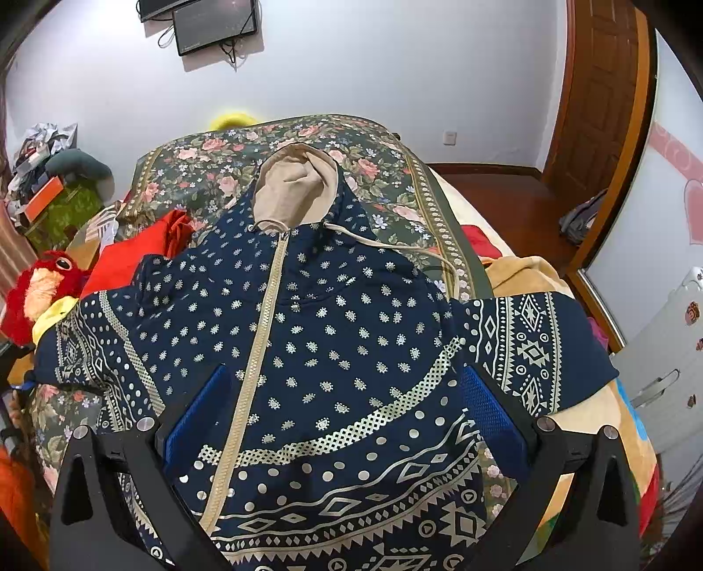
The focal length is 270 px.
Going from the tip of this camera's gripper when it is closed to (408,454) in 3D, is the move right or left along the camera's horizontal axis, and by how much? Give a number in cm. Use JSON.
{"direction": "right", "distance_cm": 4.7}

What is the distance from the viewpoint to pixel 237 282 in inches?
12.01

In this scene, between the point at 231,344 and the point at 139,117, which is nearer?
the point at 231,344

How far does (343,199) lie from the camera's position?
14.91 inches

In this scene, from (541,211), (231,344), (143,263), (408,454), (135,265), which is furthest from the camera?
(541,211)

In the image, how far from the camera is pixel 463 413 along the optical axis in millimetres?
193

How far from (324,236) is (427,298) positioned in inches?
5.39

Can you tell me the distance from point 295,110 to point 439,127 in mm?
849

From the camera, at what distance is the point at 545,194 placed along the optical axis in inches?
56.02

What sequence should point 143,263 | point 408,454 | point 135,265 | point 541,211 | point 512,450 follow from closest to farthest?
point 512,450 → point 408,454 → point 143,263 → point 135,265 → point 541,211

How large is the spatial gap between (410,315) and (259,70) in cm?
140.0

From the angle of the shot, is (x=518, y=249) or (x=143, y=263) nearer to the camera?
(x=143, y=263)

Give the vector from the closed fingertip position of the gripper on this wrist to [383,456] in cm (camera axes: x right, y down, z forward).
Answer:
(2.9, 8.4, 4.2)

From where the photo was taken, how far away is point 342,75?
41.85 inches

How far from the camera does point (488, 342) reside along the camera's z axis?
0.254 m

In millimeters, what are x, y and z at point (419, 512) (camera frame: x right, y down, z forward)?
(48, 138, 123)

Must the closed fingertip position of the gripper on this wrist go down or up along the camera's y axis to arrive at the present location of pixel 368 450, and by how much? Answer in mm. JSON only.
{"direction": "down", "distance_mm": 83}

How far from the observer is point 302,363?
0.252 meters

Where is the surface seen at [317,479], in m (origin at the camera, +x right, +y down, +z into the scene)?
(-0.018, 0.132, 0.157)

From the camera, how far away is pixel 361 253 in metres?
0.301

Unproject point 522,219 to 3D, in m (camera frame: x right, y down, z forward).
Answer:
(1.008, -0.404, 1.238)

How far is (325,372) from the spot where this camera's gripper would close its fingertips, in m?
0.121

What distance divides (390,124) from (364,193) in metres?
1.136

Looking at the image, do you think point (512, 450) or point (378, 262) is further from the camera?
point (378, 262)

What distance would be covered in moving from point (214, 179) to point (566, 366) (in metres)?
0.698

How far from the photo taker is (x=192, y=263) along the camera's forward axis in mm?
319

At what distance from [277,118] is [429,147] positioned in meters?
0.921
